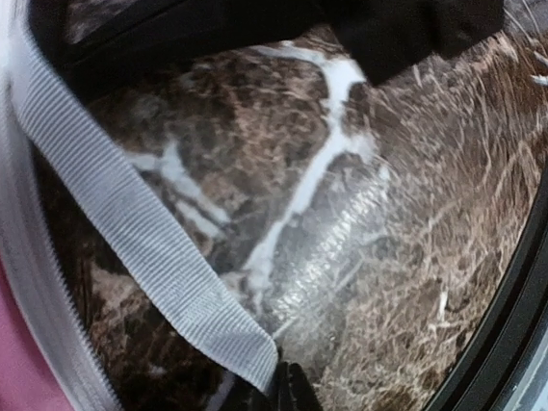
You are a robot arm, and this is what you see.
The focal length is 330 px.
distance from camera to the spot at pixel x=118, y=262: 0.09 m
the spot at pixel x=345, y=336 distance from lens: 0.10 m
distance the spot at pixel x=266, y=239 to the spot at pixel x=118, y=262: 0.05 m
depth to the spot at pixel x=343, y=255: 0.10 m
